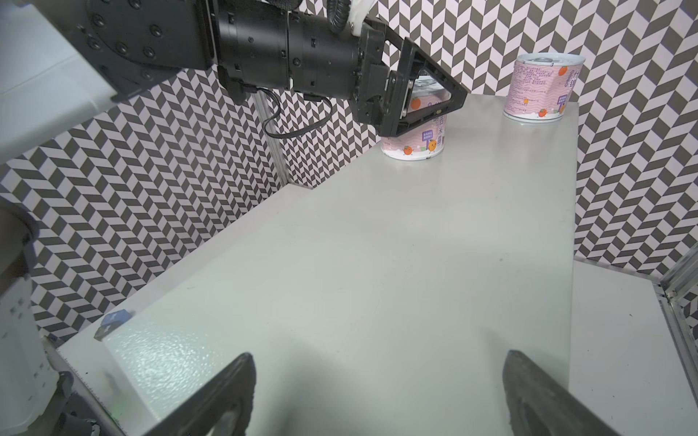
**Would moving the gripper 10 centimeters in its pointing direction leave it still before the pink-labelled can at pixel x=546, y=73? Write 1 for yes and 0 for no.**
1

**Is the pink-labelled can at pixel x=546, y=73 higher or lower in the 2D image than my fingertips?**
higher

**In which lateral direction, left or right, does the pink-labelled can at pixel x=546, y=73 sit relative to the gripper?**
right

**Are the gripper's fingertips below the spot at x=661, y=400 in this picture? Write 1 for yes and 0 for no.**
0

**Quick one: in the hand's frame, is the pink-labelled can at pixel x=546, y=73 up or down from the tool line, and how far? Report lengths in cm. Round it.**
up 11

